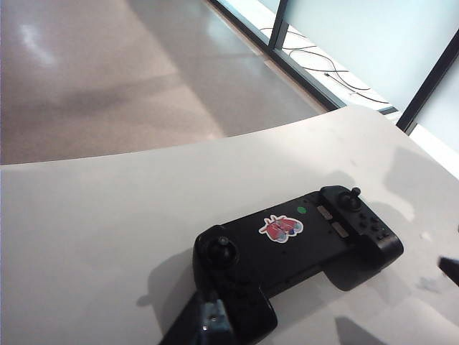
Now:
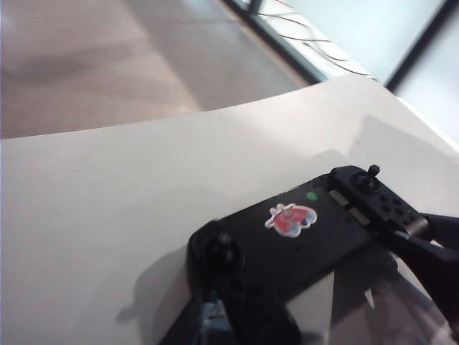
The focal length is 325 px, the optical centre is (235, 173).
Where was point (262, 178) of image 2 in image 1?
[262, 196]
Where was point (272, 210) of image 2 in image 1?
[266, 219]
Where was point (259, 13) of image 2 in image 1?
[283, 47]
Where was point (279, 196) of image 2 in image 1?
[273, 208]
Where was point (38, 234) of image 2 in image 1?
[83, 234]
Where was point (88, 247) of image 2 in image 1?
[120, 245]
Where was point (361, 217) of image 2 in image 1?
[341, 230]
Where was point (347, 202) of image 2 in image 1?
[331, 217]
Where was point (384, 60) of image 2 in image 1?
[402, 89]
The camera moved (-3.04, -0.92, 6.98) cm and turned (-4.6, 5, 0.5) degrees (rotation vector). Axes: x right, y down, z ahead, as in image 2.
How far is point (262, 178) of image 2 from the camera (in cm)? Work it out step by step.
Match in image 1: (262, 196)
Lens distortion: small
Without the rotation = (262, 196) rotated by (4.6, -5, -0.5) degrees = (234, 170)
Shift in x = 234 - 262 = -28 px
Pixels from centre = 234 - 235 = -1 px
Depth = (focal length · move right - pixels from centre · move ahead) / shift = (325 · (-3.04) - (-1) · 6.98) / (-28) = (-988 - (-6.98)) / (-28) = -981.02 / (-28) = 35.0 cm
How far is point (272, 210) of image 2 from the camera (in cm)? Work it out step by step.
Match in image 1: (266, 219)
Lens distortion: small
Without the rotation = (266, 219) rotated by (4.6, -5, -0.5) degrees = (238, 192)
Shift in x = 238 - 272 = -34 px
Pixels from centre = 238 - 235 = 3 px
Depth = (focal length · move right - pixels from centre · move ahead) / shift = (325 · (-3.04) - 3 · 6.98) / (-34) = (-988 - 20.94) / (-34) = -1008.94 / (-34) = 29.7 cm
